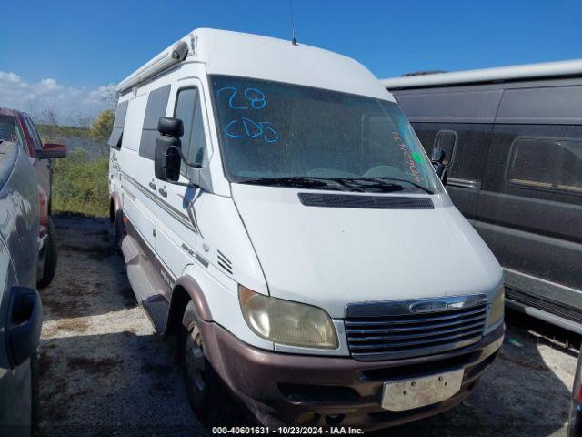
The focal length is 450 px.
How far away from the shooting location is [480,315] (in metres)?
2.64

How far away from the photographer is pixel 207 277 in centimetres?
269

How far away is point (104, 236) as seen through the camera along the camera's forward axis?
25.4 ft

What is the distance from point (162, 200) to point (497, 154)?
3.63m

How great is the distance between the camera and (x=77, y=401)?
3.04 metres

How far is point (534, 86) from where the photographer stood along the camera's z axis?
4680 millimetres

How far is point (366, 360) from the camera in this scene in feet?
7.41

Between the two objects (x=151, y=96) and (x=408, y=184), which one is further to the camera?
(x=151, y=96)

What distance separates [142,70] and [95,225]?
437 cm

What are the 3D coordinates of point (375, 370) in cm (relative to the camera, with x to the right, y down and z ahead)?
(44, 79, 231)

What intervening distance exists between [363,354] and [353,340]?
0.09m

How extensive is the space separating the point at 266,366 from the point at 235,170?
121 cm

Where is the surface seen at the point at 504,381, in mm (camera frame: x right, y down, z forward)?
(1846, 1405, 3857)

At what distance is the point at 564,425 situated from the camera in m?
3.31

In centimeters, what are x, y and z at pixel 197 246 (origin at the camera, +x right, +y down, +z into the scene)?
(-61, 18, 292)

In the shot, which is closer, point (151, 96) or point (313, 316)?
point (313, 316)

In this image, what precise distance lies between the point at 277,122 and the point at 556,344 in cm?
387

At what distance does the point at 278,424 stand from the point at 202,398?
66 centimetres

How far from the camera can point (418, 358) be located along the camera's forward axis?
2.38 m

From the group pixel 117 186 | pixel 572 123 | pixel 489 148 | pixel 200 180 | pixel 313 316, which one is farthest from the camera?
pixel 117 186

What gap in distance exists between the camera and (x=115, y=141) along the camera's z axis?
6.73 meters

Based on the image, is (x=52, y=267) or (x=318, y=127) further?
(x=52, y=267)

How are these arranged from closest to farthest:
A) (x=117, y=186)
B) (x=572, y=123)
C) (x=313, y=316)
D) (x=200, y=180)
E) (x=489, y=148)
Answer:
1. (x=313, y=316)
2. (x=200, y=180)
3. (x=572, y=123)
4. (x=489, y=148)
5. (x=117, y=186)
